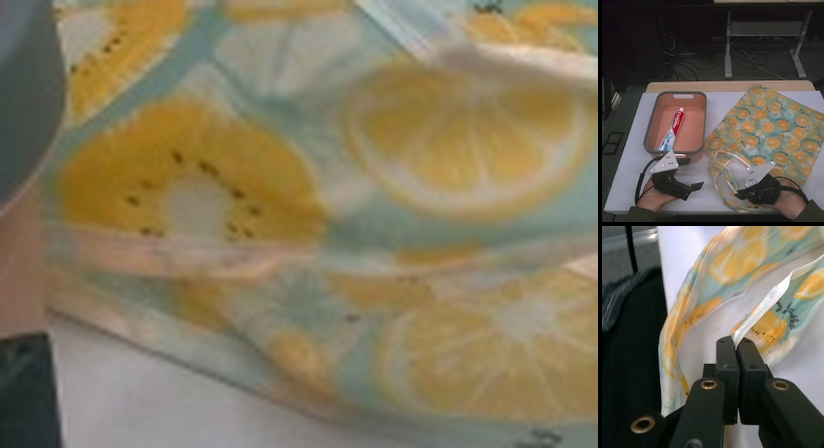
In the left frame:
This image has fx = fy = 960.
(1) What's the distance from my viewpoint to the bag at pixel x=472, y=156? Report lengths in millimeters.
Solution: Roughly 169 mm.
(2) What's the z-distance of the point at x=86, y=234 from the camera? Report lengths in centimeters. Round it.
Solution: Approximately 19 cm.
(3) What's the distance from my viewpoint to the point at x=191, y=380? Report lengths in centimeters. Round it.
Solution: 19 cm.
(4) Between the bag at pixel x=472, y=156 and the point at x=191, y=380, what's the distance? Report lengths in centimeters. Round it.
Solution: About 7 cm apart.
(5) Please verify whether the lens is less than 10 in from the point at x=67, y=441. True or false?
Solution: True
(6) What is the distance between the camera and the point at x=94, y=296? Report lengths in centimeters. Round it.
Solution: 19 cm from the camera.
